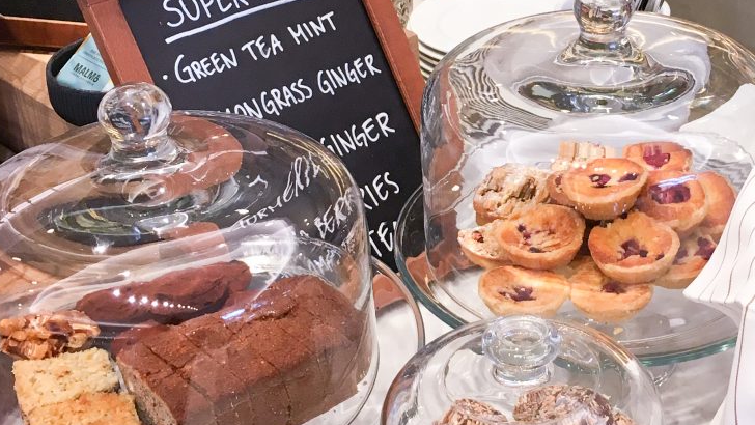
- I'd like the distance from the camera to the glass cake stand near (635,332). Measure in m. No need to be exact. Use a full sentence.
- Measured from the camera, the glass cake stand near (635,332) is 1.46 m away.
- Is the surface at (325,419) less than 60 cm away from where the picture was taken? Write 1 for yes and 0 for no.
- 0
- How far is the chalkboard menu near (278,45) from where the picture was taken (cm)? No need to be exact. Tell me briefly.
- The chalkboard menu near (278,45) sits 164 cm from the camera.
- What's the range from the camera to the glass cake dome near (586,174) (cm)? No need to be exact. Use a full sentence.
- In camera coordinates, the glass cake dome near (586,174) has a depth of 149 cm.
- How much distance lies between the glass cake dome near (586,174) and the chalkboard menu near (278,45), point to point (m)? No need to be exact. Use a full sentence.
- The distance of the glass cake dome near (586,174) from the chalkboard menu near (278,45) is about 0.33 m.
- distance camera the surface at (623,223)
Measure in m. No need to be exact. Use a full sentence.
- Measured from the camera, the surface at (623,223) is 1.49 m away.
